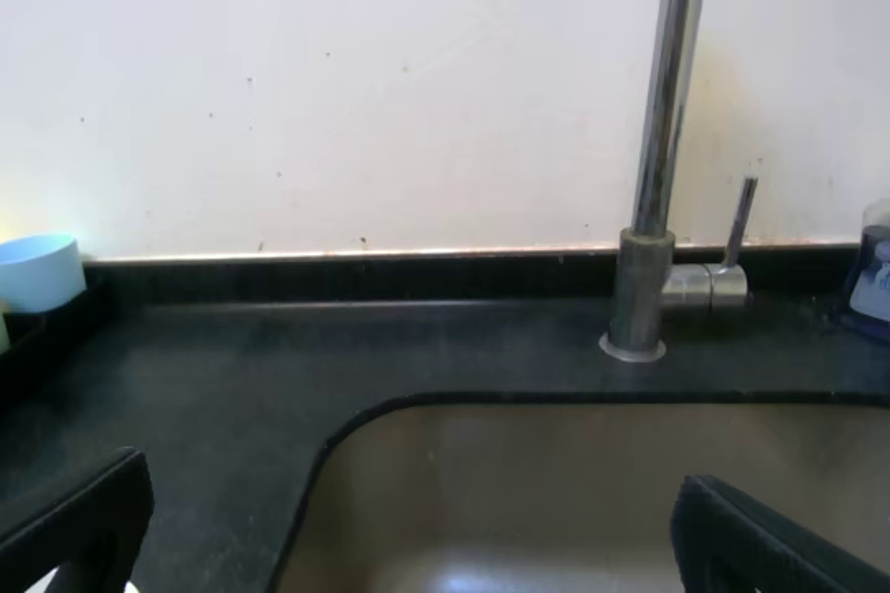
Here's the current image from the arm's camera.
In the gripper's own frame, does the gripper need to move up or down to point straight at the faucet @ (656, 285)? down
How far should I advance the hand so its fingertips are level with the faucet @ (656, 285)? 11.2 in
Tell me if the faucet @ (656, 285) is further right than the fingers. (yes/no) yes
